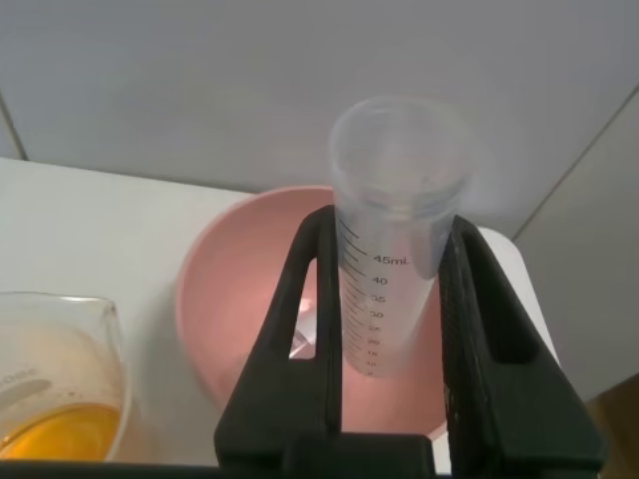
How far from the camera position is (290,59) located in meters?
0.261

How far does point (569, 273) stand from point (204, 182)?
36.6 cm

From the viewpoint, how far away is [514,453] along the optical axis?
2.44 inches

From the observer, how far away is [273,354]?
8.3 cm

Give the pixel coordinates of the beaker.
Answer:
[20, 359]

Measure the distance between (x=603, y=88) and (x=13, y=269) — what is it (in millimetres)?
386

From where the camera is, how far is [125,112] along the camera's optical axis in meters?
0.289

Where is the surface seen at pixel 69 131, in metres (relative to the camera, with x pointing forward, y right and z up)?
(0.300, -0.166, 0.072)

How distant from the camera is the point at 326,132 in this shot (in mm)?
300

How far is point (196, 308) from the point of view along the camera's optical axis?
198 mm

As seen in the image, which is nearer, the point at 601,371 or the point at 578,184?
the point at 578,184

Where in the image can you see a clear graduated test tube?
(393, 173)

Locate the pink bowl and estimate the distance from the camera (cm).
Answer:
(228,306), 23.0 cm

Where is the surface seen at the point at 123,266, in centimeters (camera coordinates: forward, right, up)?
(27.8, -12.2, -1.7)

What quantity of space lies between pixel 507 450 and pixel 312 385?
3.3 cm

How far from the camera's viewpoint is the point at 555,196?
0.348m

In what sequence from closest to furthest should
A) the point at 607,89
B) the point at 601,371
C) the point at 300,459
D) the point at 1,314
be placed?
the point at 300,459
the point at 1,314
the point at 607,89
the point at 601,371

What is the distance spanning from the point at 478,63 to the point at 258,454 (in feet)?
0.869

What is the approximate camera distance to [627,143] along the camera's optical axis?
1.004 feet

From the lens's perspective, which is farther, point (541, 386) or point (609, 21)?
point (609, 21)
